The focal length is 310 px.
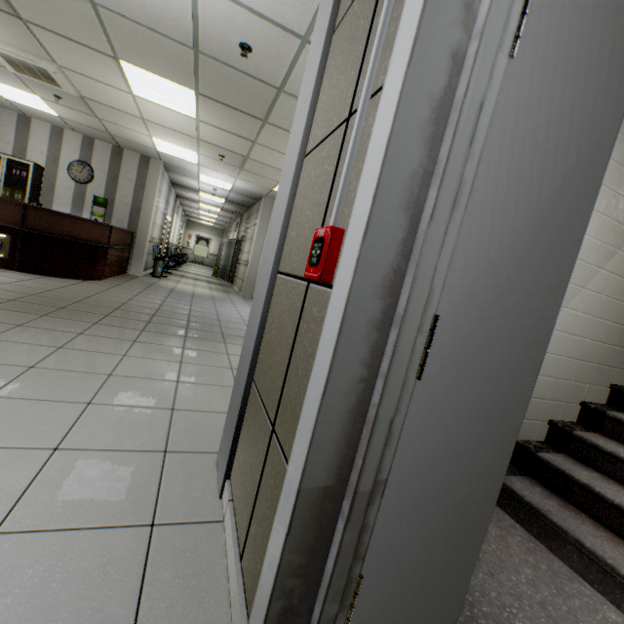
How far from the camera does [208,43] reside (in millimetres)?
3348

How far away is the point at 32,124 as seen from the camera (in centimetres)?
770

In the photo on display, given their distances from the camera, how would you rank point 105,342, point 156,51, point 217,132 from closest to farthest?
1. point 105,342
2. point 156,51
3. point 217,132

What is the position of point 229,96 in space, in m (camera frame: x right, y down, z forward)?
(-1.14, -2.99, 4.32)

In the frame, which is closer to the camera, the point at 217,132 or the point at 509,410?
the point at 509,410

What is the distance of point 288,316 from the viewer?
3.67 ft

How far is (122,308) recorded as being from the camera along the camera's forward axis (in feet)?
15.5

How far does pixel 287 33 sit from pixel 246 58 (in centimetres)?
59

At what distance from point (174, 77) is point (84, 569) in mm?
5226

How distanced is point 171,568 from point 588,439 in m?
2.55

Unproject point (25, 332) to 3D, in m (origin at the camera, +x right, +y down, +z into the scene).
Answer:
(-2.65, 0.19, 2.89)

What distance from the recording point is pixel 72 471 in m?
1.43

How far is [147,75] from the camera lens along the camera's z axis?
432 cm

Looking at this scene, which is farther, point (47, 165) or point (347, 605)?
point (47, 165)

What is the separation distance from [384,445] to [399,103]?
765 mm

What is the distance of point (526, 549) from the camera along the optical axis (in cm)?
166

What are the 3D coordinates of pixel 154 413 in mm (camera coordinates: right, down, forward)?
(-1047, 677, 2074)

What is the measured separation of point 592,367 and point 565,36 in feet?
8.20

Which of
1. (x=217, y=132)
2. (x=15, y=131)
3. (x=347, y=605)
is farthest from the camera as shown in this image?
(x=15, y=131)

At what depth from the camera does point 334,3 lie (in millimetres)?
1261

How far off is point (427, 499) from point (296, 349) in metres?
0.56

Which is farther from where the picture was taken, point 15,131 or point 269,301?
point 15,131

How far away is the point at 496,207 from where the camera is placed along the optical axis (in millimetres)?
781
